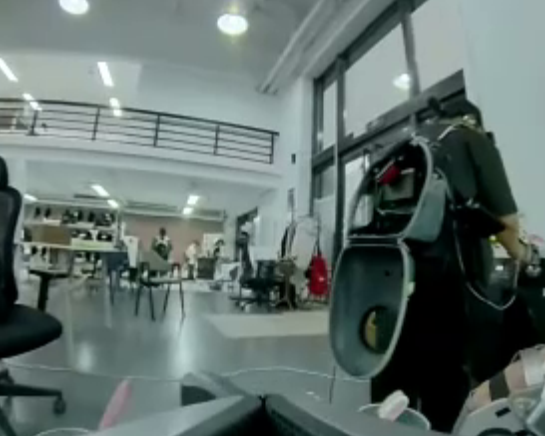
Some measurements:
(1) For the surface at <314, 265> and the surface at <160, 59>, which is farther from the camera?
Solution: Probably the surface at <160, 59>.
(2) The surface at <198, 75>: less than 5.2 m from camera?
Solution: No
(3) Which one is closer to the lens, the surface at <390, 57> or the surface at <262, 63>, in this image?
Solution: That would be the surface at <390, 57>.
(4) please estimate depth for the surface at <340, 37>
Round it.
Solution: Approximately 4.8 m.
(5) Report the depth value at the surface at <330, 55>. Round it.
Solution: Depth: 5.3 m.
